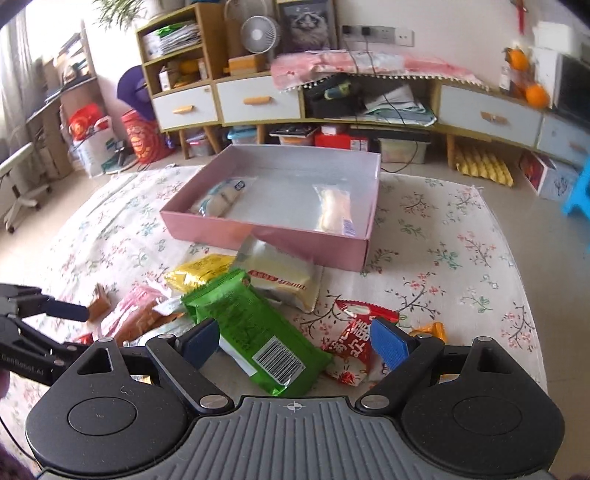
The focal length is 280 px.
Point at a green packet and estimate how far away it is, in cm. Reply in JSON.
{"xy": [254, 332], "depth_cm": 17.7}
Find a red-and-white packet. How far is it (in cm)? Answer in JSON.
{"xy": [350, 343], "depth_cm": 19.1}
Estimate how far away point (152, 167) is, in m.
1.355
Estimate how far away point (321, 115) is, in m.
0.988
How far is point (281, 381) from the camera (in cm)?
16.7
